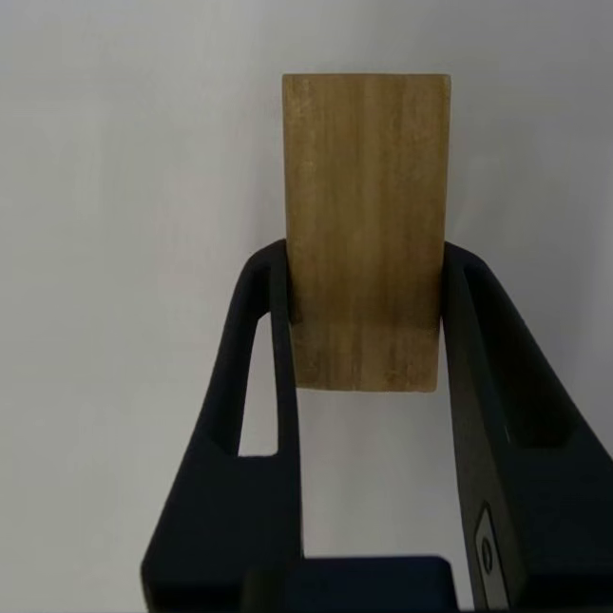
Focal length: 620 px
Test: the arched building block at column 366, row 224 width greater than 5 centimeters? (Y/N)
N.

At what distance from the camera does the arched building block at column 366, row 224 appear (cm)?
Around 10.7 centimeters.

